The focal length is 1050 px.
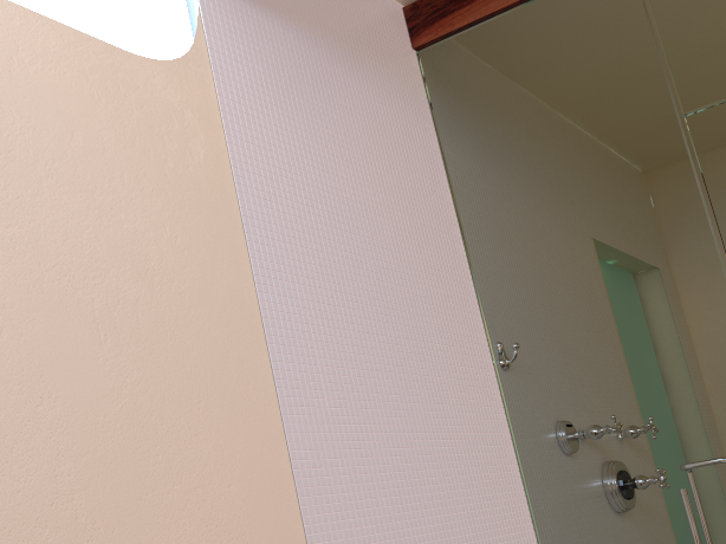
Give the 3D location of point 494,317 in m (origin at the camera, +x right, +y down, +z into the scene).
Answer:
(0.37, 0.13, 2.96)

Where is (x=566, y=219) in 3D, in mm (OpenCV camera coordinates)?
(552, -140, 2900)

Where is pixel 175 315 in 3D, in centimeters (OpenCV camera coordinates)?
(-33, 8, 183)

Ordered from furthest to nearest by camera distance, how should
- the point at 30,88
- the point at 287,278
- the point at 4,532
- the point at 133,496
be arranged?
the point at 287,278, the point at 30,88, the point at 133,496, the point at 4,532

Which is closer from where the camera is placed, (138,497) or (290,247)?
(138,497)

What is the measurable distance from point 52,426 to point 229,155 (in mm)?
825

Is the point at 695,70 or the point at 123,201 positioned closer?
the point at 123,201

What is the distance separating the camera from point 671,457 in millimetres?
2656

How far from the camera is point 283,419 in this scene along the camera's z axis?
1995 mm

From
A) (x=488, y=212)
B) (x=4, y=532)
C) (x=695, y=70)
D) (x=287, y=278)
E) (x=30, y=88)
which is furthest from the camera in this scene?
(x=488, y=212)

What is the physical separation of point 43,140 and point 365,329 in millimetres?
929

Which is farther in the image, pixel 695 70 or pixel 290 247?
pixel 695 70

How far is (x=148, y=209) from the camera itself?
1873 millimetres

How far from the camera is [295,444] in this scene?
2.00m

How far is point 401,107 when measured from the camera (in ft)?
9.88

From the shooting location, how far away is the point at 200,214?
2004 millimetres

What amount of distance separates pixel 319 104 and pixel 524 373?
36.5 inches

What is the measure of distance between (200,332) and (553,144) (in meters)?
1.43

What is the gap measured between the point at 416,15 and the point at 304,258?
1.26 metres

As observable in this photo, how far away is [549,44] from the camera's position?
9.93 ft

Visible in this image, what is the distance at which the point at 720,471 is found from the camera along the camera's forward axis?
2.59 metres

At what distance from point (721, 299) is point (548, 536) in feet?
2.51

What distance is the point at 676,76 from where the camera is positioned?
2.82m
